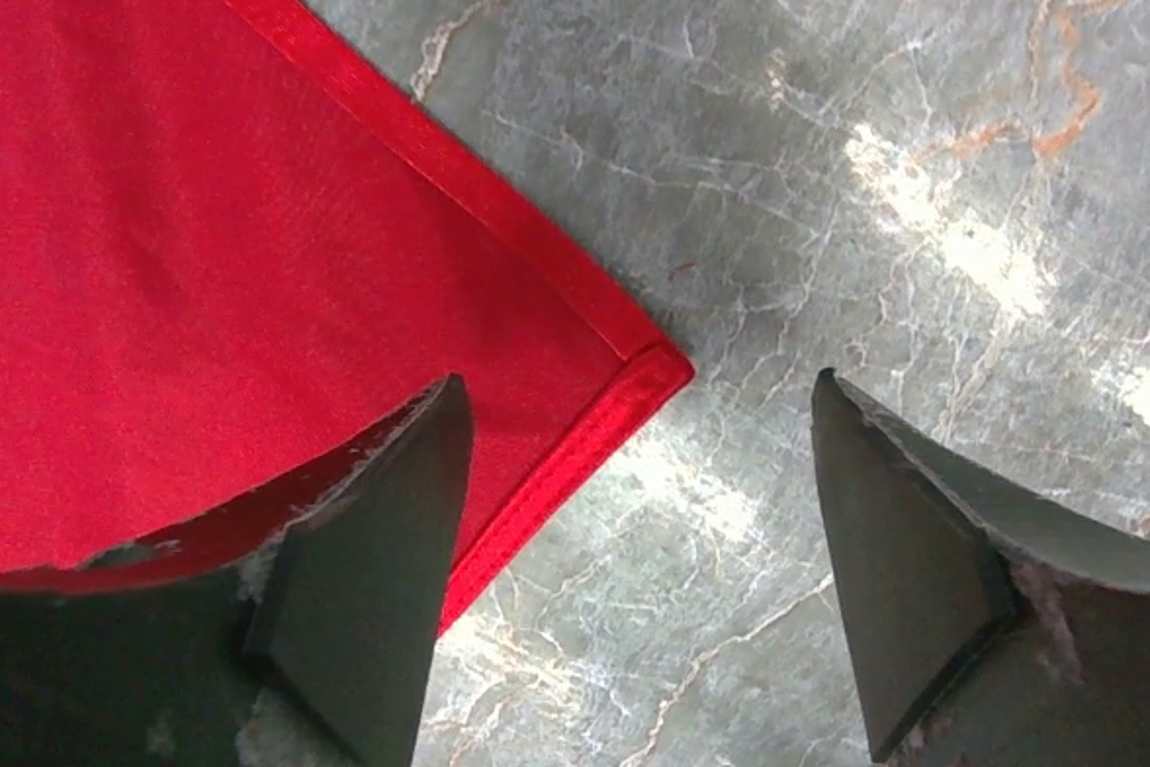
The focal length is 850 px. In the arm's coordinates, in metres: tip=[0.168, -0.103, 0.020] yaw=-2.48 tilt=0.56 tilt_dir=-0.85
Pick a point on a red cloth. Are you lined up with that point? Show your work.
Red cloth: pixel (178, 249)
Spot straight below the gripper: (643, 364)
Error right in the image ≈ -0.088 m
Error up in the image ≈ 0.022 m
Image right, in the arm's axes = (cos(yaw), sin(yaw)) = (cos(-2.48), sin(-2.48)) = (-0.789, -0.614)
Image up, in the arm's axes = (-sin(yaw), cos(yaw)) = (0.614, -0.789)
Move = error right · image right + error up · image up = -0.088 · (-0.789, -0.614) + 0.022 · (0.614, -0.789) = (0.083, 0.037) m
Goal = tip + move = (0.168, -0.103) + (0.083, 0.037) = (0.251, -0.066) m
Distance to move = √(0.083² + 0.037²) = 0.091 m
Lined up (within 0.02 m)? 0.091 ≥ 0.02, so no
